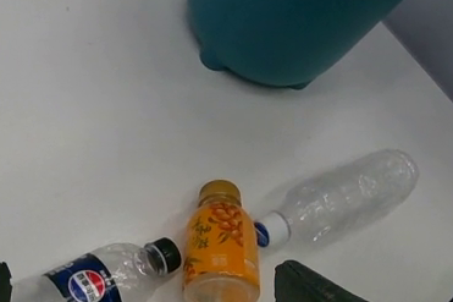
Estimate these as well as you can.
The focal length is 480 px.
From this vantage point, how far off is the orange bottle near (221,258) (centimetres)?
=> The orange bottle near (221,258) sits about 37.5 cm away.
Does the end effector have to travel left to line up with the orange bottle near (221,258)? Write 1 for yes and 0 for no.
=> 0
